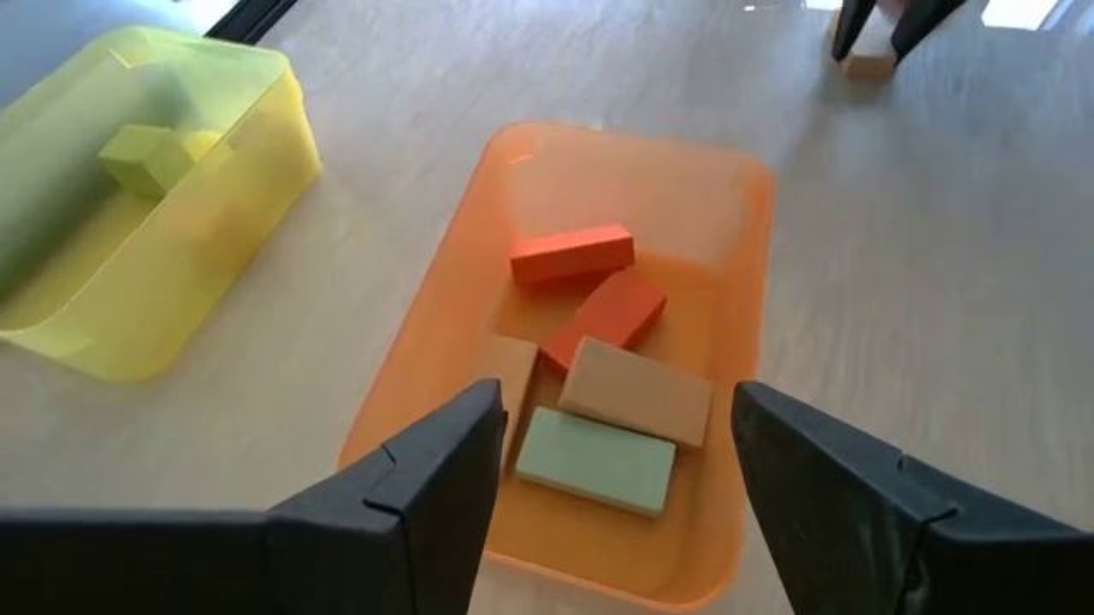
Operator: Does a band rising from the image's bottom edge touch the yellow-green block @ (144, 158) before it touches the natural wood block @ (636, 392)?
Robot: no
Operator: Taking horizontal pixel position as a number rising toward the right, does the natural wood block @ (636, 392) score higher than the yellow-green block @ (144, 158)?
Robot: yes
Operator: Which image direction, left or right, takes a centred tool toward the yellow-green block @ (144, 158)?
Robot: left
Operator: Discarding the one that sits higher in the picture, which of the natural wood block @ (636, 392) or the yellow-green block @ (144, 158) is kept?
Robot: the natural wood block
